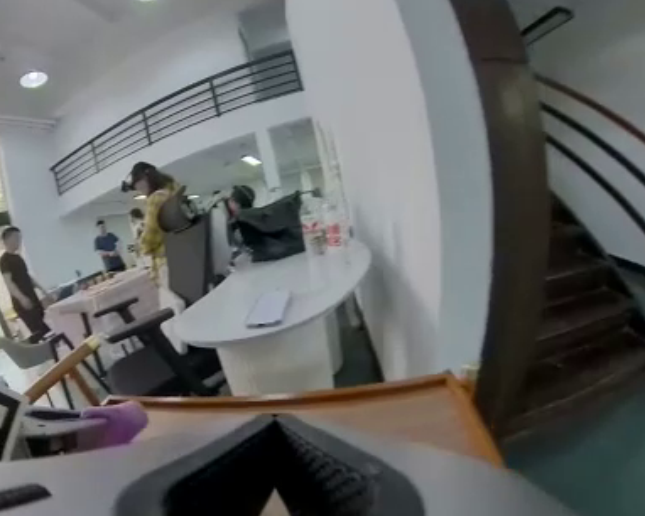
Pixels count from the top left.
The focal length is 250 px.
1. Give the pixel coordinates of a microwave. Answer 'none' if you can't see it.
none
